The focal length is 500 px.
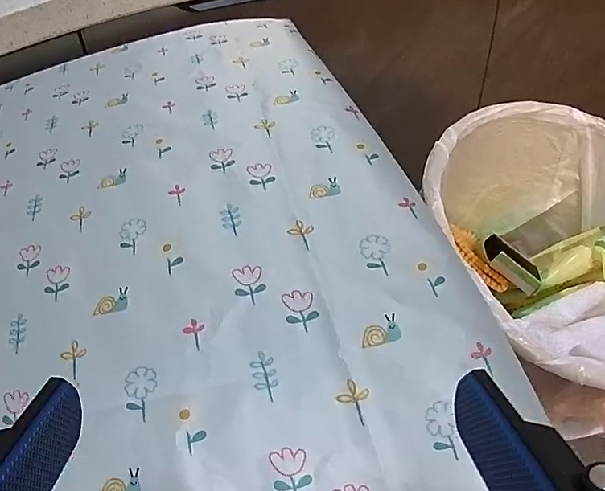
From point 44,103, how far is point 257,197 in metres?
0.24

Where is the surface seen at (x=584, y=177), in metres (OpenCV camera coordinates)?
(0.256, -0.060, 0.394)

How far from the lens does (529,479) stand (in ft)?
0.25

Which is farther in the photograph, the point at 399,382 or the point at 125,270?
the point at 125,270

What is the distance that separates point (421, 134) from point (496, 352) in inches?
20.96

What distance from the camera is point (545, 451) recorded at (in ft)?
0.27

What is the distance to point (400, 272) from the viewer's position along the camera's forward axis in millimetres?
248

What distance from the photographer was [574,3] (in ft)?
1.93

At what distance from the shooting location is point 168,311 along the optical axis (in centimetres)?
23.9

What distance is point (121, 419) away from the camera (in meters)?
0.20

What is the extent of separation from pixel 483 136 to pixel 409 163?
1.212 ft

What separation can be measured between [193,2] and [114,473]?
42.4 centimetres

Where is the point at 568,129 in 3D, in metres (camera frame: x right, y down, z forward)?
(0.229, -0.097, 0.373)

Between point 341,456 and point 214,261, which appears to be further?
point 214,261

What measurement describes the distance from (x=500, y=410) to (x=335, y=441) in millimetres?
114

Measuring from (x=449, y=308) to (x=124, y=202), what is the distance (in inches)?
7.79

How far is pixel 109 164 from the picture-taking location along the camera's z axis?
0.31 meters

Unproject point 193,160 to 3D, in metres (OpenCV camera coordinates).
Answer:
(-0.070, -0.055, 0.311)

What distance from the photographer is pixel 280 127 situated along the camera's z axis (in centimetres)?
32.8

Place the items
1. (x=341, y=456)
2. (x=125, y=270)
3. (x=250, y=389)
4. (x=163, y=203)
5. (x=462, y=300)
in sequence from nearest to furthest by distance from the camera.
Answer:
(x=341, y=456) → (x=250, y=389) → (x=462, y=300) → (x=125, y=270) → (x=163, y=203)

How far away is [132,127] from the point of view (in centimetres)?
34.1

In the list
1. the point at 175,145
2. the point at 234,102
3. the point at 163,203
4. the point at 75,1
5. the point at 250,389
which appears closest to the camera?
the point at 250,389

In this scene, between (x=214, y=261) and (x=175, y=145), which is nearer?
(x=214, y=261)
